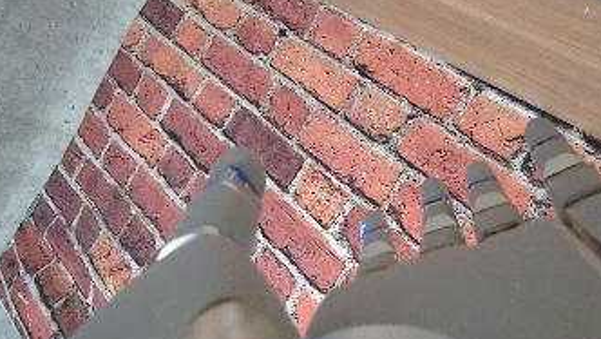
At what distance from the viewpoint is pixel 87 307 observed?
2.797 feet

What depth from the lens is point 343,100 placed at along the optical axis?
60.1 cm

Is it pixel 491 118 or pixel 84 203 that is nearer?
pixel 491 118

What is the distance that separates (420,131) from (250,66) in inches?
13.40

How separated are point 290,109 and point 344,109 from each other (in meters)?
0.10

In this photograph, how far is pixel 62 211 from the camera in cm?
94.8

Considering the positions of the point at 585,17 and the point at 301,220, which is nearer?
the point at 585,17

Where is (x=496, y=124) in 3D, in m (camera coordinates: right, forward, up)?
(0.247, 0.469, 0.052)

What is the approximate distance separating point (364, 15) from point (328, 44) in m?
0.08

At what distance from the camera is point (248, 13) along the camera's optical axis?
753 millimetres

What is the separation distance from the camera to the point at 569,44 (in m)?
0.28

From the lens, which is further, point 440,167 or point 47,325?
point 47,325

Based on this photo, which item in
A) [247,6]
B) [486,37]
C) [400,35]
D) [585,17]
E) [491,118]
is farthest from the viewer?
[247,6]

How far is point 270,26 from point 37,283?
2.268ft

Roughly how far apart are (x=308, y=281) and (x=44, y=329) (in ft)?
2.01

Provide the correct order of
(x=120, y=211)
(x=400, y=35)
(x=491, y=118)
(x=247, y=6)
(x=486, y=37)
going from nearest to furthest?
1. (x=486, y=37)
2. (x=491, y=118)
3. (x=400, y=35)
4. (x=247, y=6)
5. (x=120, y=211)

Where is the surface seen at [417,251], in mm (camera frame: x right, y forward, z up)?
(150, 497, -95)

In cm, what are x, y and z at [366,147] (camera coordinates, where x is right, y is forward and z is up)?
(9.7, 56.4, 2.9)

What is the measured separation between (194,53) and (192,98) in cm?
8.6

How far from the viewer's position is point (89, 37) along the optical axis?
0.96 m

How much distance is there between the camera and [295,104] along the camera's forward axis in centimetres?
65.1

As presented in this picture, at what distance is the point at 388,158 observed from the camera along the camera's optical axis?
0.54 metres

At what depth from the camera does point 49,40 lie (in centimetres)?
91.6
